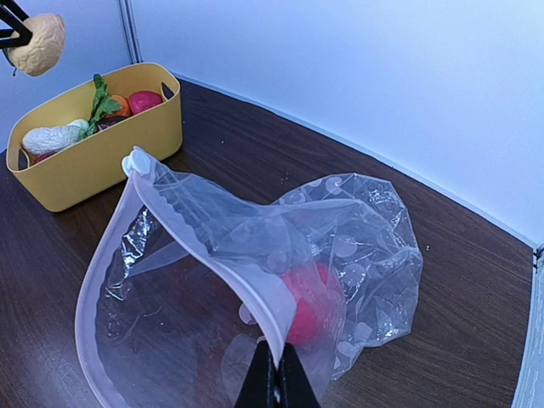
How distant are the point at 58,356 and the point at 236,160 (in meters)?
0.404

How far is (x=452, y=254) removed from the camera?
1.236 ft

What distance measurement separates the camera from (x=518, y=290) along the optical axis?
0.333 metres

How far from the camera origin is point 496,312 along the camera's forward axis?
0.313m

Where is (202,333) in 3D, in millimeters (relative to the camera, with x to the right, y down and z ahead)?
(-85, 152, 303)

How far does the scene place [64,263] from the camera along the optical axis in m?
0.334

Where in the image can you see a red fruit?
(310,310)

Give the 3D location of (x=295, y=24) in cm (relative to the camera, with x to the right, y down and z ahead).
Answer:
(3.4, -32.0, 45.1)

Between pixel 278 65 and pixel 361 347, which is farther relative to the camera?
pixel 278 65

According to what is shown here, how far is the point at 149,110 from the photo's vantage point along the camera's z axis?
1.218 feet

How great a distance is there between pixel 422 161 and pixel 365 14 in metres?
0.275

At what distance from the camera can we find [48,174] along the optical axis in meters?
0.319

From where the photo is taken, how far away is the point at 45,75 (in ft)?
1.791

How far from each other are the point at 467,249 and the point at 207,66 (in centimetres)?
66.9

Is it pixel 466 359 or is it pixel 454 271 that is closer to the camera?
pixel 466 359

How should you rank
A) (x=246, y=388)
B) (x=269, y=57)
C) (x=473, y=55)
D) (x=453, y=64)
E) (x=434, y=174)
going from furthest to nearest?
1. (x=269, y=57)
2. (x=434, y=174)
3. (x=453, y=64)
4. (x=473, y=55)
5. (x=246, y=388)

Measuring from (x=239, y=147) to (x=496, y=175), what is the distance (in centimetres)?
46.0

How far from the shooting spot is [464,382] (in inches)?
10.10
